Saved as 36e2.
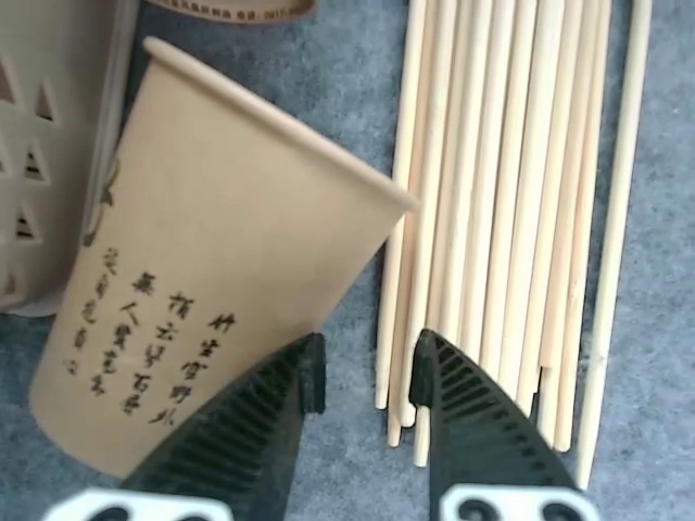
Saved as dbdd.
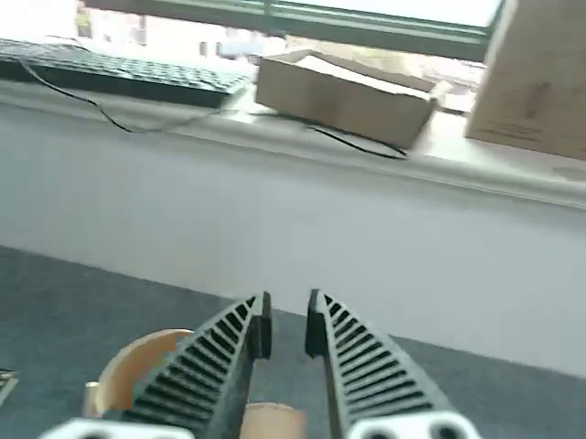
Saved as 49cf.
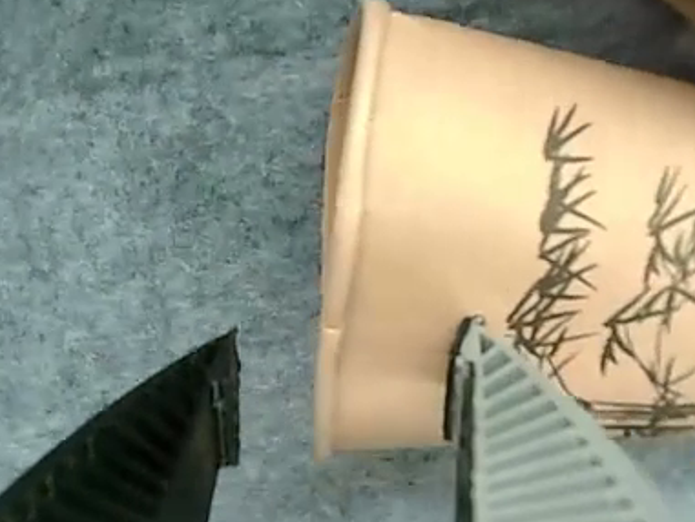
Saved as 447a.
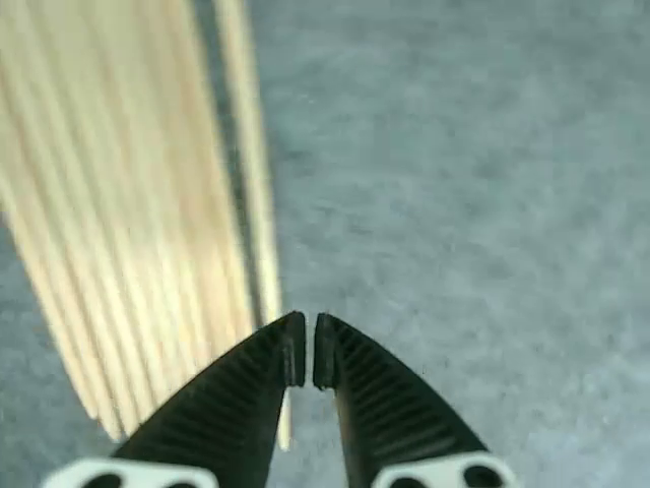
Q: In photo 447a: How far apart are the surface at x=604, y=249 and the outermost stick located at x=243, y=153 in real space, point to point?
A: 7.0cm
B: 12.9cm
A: B
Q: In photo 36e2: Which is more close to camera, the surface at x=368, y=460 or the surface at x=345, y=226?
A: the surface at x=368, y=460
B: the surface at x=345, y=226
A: B
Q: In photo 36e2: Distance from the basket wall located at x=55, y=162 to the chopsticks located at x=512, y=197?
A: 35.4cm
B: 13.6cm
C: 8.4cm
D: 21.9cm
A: B
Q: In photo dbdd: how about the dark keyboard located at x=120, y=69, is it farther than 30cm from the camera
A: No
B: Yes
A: B
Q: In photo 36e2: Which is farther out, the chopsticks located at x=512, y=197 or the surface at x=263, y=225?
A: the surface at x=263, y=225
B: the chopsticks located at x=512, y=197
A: B
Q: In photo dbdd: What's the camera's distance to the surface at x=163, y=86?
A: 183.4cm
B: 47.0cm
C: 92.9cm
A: B
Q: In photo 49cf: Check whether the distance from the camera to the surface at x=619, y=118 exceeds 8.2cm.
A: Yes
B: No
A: A
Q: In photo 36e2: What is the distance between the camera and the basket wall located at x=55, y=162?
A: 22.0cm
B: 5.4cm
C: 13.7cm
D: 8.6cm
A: C
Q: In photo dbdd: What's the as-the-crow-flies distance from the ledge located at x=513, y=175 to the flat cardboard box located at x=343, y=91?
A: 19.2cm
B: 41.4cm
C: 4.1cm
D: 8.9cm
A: A
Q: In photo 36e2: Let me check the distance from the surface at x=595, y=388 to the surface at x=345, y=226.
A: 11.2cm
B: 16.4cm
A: A
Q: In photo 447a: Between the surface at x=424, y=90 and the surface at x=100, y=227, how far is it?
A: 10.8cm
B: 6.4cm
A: A
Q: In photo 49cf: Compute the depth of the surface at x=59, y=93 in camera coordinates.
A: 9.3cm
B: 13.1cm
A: B
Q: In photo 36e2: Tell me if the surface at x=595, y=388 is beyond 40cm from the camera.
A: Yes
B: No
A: B
